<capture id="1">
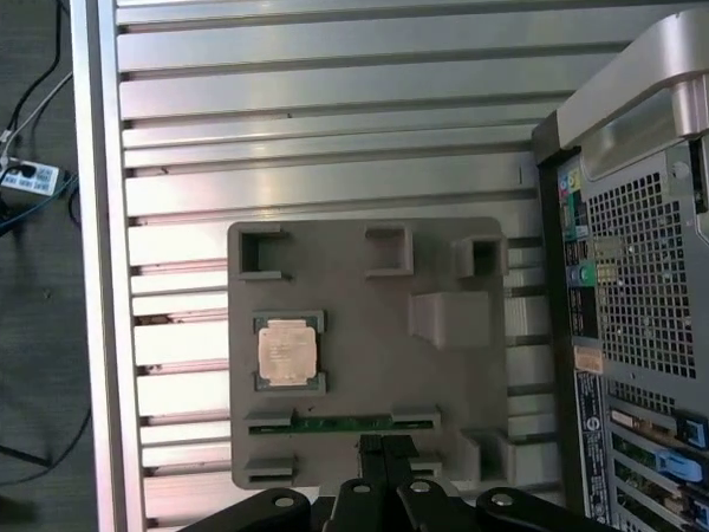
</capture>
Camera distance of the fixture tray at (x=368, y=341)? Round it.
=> 37 centimeters
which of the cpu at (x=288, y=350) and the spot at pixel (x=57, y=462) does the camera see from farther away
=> the spot at pixel (x=57, y=462)
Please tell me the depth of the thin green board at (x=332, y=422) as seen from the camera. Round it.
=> 35 centimeters
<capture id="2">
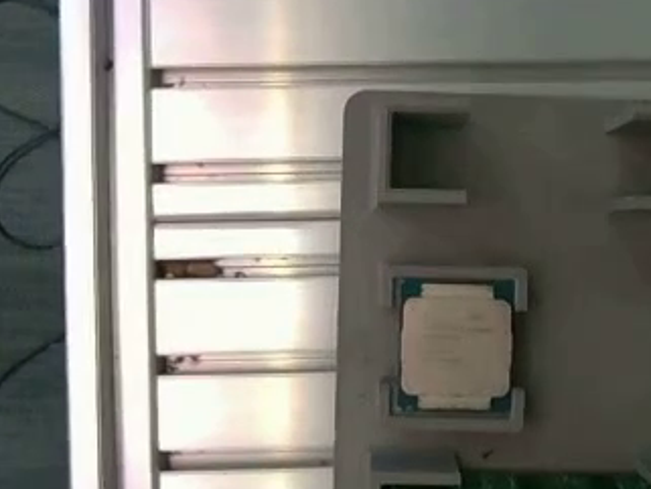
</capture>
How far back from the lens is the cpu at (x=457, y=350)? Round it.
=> 31 centimeters
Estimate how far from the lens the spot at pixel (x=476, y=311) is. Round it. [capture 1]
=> 23 centimeters
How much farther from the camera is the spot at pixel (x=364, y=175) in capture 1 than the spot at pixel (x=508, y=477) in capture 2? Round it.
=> 6 centimeters
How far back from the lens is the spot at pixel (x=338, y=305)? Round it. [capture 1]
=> 37 centimeters
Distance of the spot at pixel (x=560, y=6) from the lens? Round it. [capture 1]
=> 39 centimeters
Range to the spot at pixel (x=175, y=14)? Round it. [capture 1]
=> 39 centimeters
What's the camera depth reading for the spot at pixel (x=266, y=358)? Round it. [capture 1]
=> 35 centimeters
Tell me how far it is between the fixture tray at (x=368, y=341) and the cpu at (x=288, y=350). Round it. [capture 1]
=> 6 centimeters
